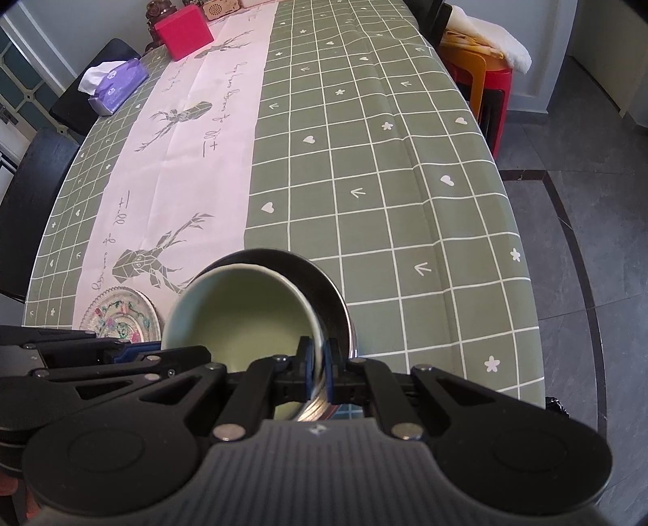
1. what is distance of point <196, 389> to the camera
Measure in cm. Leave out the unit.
7.3
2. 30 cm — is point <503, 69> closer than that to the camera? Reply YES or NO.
NO.
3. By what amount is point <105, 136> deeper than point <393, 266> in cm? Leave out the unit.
23.9
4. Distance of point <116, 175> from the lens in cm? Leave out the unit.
43.5
